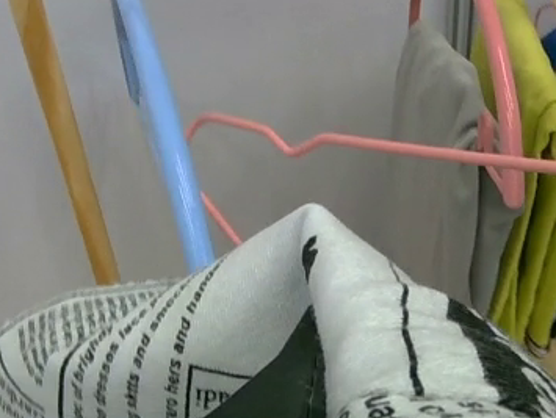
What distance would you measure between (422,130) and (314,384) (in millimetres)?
422

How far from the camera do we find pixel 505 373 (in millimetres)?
80

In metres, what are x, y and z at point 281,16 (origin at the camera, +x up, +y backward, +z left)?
(0.208, -0.677, -0.005)

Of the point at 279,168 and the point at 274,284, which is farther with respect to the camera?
the point at 279,168

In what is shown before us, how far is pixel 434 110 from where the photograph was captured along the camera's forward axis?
0.46 metres

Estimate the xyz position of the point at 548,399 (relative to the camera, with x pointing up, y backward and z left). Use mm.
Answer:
(-25, -75, -35)

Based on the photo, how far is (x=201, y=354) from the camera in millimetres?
149

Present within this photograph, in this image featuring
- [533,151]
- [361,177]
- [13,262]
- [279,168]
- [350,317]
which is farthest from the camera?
[361,177]

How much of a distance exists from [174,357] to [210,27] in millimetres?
535

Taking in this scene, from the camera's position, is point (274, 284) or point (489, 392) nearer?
point (489, 392)

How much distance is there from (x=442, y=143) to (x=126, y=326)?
0.33 metres

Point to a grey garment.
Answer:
(436, 163)

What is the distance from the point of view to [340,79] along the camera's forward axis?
2.481ft

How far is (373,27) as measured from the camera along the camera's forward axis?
0.76 metres

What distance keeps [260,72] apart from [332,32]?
108 mm

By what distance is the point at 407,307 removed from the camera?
0.330 feet

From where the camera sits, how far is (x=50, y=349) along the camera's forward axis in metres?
0.17

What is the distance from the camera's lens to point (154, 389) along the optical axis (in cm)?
15.1
